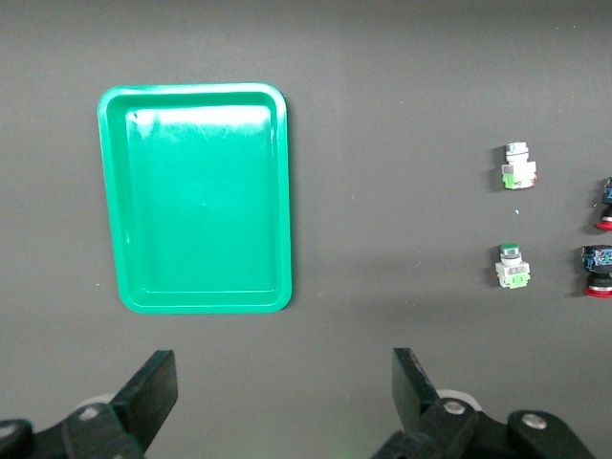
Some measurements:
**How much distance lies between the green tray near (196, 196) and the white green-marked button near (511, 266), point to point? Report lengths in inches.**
Best guess: 18.9 in.

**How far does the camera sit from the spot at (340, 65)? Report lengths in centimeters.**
52.0 cm from the camera.

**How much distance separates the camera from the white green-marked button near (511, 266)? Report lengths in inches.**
Close to 21.4 in.

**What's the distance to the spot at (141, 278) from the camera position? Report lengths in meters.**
Roughly 0.577 m from the viewpoint.

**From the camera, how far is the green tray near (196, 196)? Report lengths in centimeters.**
The camera is 55.8 cm from the green tray near (196, 196).

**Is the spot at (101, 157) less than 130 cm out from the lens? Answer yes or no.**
Yes

